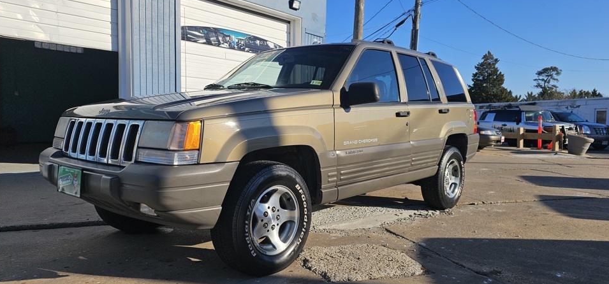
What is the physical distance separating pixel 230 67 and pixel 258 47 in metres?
1.08

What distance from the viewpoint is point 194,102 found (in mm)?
3034

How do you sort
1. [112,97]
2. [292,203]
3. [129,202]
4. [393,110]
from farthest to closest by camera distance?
[112,97] > [393,110] > [292,203] > [129,202]

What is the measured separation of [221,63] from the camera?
10.3 m

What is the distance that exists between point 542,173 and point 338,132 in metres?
7.57

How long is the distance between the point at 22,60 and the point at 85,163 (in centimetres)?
1323

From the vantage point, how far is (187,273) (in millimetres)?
3257

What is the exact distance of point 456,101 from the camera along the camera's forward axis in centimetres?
566

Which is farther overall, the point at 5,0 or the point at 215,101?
the point at 5,0

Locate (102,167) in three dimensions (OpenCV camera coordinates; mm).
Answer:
(-1383, 173, 2942)

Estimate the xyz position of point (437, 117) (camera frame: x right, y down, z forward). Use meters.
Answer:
(1.59, -0.29, 5.09)

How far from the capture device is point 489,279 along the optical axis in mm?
3191

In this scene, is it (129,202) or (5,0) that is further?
(5,0)

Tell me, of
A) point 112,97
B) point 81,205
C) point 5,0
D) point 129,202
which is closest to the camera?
point 129,202

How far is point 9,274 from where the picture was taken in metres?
3.25

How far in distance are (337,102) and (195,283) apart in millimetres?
1824

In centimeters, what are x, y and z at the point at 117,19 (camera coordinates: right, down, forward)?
(-365, -240, 839)

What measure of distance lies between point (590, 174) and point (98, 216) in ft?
31.9

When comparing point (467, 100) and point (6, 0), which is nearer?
point (467, 100)

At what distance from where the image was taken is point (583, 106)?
27.0 metres

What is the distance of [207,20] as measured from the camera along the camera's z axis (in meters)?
9.86

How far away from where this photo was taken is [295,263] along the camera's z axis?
3471mm

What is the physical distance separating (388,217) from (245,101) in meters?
2.74
